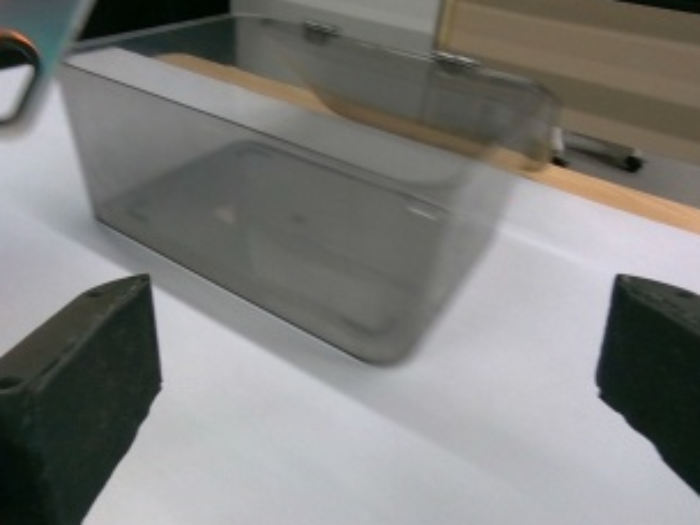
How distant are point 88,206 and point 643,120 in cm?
131.2

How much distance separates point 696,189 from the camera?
1764 millimetres

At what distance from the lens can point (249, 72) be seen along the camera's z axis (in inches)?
15.36

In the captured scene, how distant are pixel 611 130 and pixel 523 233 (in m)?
1.135

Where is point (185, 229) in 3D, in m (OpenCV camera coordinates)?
(-0.086, -0.017, 0.259)

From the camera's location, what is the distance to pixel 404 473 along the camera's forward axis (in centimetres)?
19.4

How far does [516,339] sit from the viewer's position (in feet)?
0.857

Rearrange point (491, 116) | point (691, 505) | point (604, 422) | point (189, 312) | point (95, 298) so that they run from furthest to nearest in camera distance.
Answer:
point (491, 116) > point (189, 312) > point (604, 422) > point (691, 505) > point (95, 298)

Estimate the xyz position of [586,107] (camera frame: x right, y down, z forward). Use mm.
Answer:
(599, -396, 1289)

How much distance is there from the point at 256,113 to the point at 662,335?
15.09 inches

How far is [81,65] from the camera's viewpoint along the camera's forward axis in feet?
0.879

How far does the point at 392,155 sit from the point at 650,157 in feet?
5.918

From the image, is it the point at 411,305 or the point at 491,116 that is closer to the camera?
the point at 411,305

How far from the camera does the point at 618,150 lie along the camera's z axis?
6.113 feet

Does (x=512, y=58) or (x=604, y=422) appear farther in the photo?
(x=512, y=58)

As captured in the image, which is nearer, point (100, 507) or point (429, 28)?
point (100, 507)

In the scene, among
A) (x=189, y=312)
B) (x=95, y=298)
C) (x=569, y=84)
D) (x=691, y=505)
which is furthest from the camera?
(x=569, y=84)

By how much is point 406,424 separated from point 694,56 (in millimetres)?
1272

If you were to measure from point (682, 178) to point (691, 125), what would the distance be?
68.2 centimetres

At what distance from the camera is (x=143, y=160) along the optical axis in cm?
24.9

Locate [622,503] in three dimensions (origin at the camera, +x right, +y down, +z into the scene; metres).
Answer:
(0.105, 0.093, 0.195)

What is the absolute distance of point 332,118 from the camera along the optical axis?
0.381m

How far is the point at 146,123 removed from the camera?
233 mm
